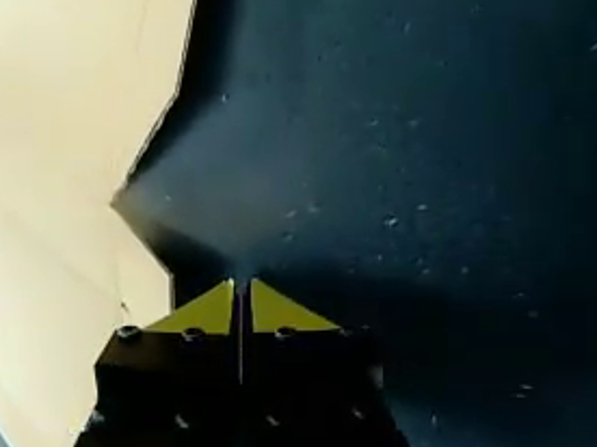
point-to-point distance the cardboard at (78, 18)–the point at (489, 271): 0.169 meters.
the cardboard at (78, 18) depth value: 0.153 meters.
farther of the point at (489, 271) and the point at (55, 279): The point at (55, 279).
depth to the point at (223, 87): 0.116 meters.
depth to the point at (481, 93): 0.082 meters.
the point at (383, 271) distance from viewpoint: 0.099 meters.
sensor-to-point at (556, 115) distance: 0.074 meters.
